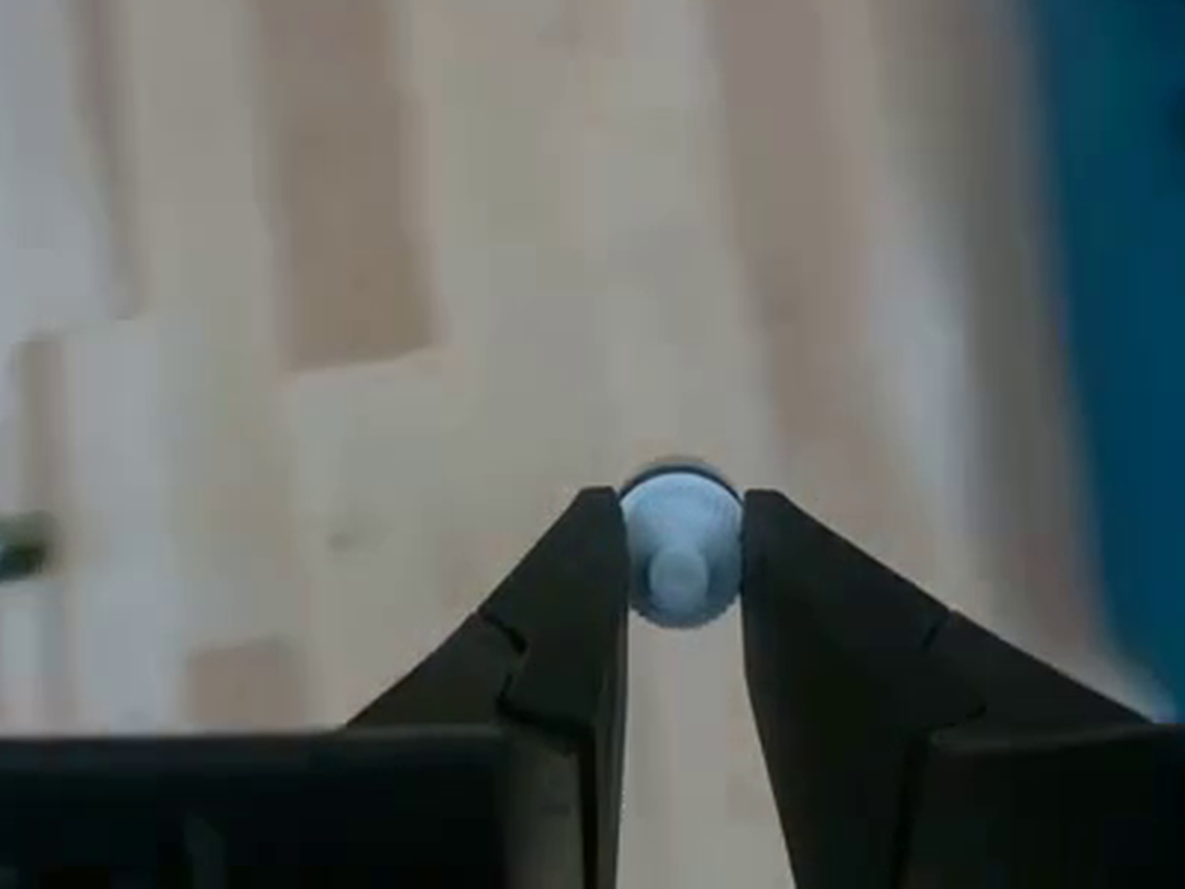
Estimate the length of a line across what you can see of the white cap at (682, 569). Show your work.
Physical size ≈ 1.7 cm
Edges: (682, 469), (682, 626)
Size in pixels = 626 − 469 = 157 px
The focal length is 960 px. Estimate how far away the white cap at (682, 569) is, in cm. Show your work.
Distance = focal length × physical size ÷ size in pixels = 960 × 1.7 ÷ 157 = 10.4 cm
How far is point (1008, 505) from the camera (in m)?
0.247
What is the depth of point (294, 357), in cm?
28.2
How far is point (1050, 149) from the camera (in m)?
0.254
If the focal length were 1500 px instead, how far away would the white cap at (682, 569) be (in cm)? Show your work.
Distance = focal length × physical size ÷ size in pixels = 1500 × 1.7 ÷ 157 = 16.2 cm
